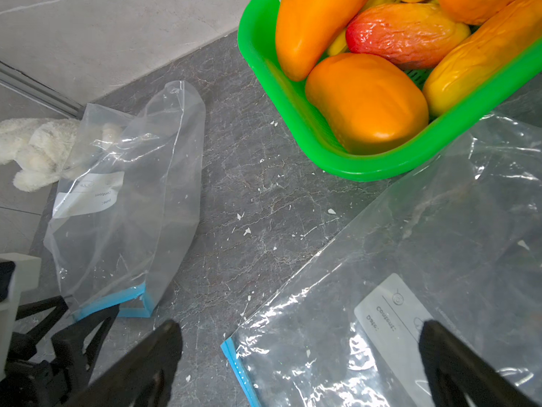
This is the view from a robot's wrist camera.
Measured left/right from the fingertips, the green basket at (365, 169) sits 4.0 centimetres right.
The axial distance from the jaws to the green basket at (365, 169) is 9.4 centimetres.
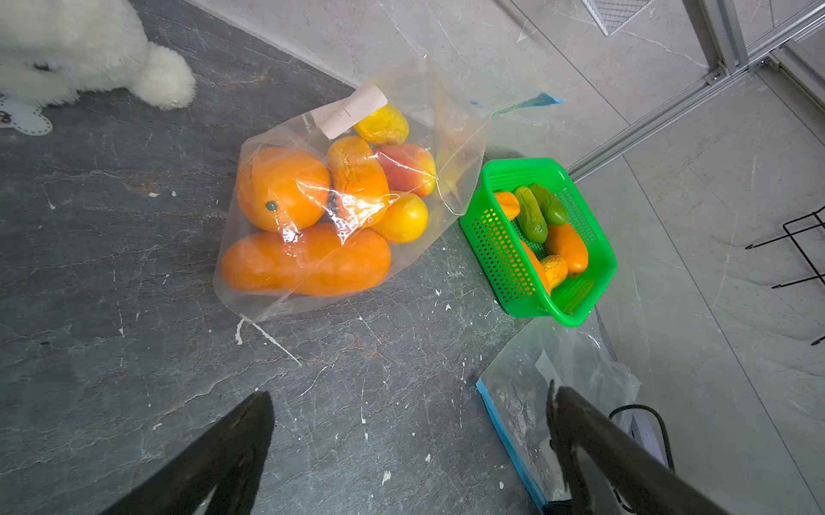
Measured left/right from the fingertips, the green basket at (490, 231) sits 12.2 centimetres right.
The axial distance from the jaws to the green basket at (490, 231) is 34.7 centimetres.
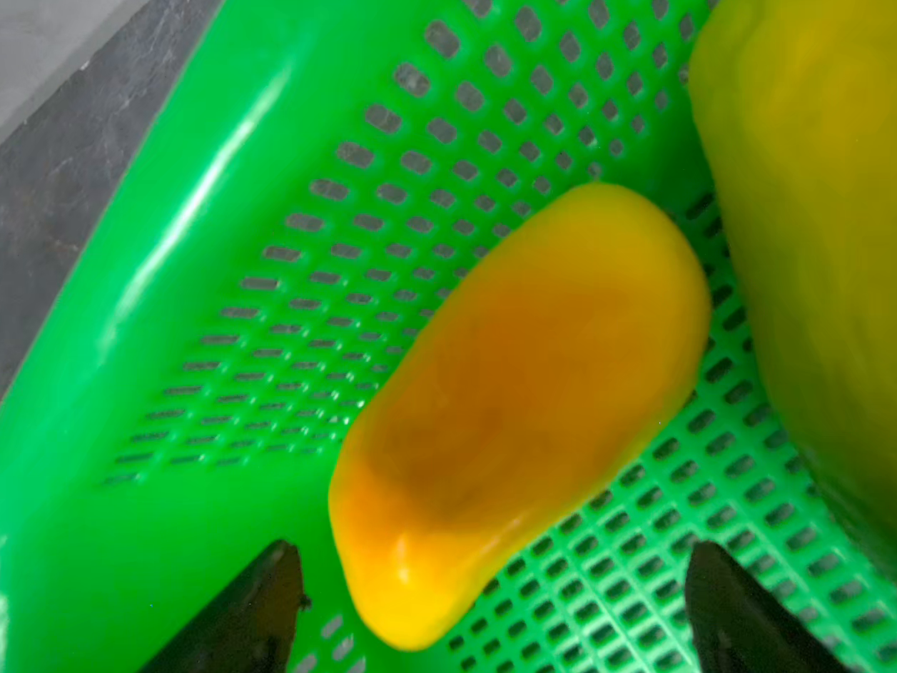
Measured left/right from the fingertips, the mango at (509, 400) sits 0.1 centimetres right.
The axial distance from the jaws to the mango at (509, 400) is 1.1 centimetres.
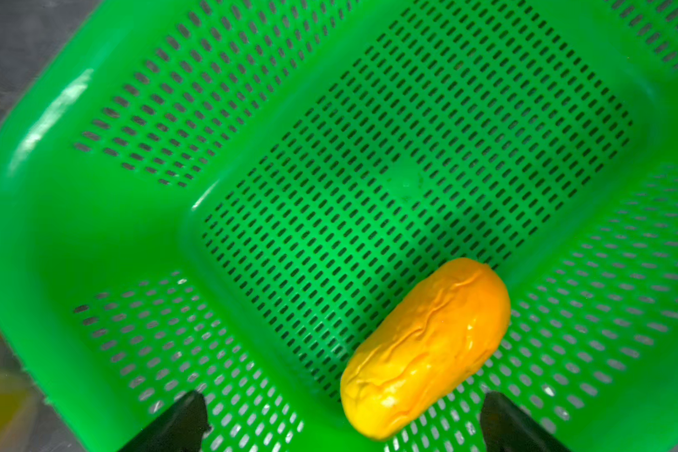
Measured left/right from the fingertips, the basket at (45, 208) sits 13.7 centimetres left.
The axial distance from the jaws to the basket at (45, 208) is 5.6 centimetres.
